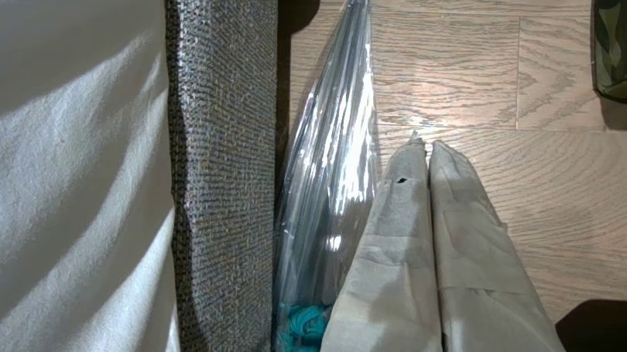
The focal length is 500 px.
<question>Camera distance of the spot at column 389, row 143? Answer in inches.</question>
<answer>Around 23.1 inches.</answer>
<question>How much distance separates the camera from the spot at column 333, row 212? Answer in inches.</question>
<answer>Approximately 20.7 inches.</answer>
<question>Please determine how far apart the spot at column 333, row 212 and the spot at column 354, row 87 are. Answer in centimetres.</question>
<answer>Straight line: 14.5 centimetres.</answer>
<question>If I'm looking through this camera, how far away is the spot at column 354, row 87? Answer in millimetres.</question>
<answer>About 564 millimetres from the camera.</answer>
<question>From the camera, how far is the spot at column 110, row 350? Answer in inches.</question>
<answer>Around 8.4 inches.</answer>
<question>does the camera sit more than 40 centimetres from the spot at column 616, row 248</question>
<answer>Yes.</answer>
